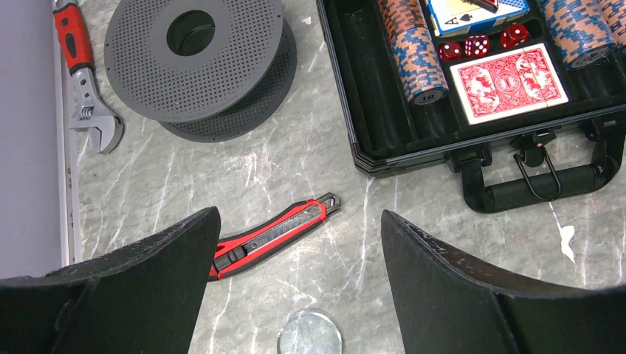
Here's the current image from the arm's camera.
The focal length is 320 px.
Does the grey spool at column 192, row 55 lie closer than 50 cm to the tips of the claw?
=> Yes.
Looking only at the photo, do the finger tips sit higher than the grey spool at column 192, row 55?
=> No.
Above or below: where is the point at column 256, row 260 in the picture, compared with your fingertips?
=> Below.
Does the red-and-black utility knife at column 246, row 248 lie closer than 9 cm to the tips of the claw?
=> No.
